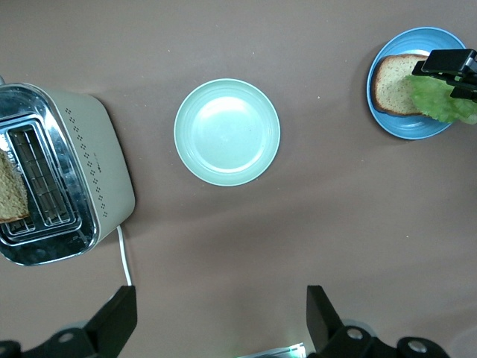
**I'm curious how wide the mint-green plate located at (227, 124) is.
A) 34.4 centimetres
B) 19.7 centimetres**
B)

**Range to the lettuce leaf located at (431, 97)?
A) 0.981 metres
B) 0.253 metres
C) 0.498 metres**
C)

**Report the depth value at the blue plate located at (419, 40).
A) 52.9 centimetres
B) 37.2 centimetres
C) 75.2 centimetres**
A)

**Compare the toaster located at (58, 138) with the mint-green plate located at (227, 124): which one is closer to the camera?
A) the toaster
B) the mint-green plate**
A)

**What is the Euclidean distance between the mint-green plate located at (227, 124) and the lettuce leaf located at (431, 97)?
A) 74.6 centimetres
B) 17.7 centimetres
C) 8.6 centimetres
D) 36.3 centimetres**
D)

